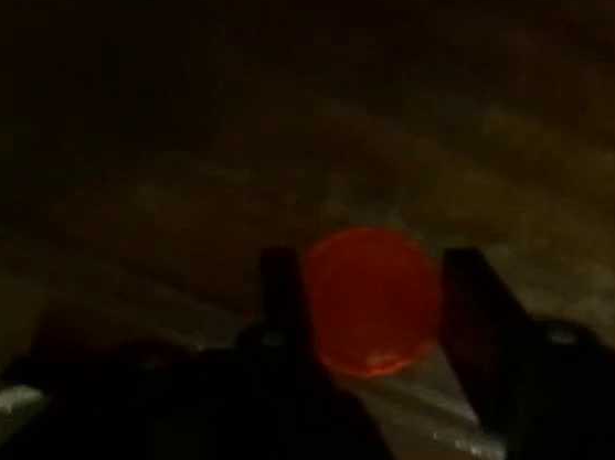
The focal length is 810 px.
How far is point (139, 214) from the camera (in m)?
0.335
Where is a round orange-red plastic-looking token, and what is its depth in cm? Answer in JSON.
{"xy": [370, 274], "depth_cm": 17.6}
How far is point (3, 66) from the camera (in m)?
0.341
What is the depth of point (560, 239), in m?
0.333
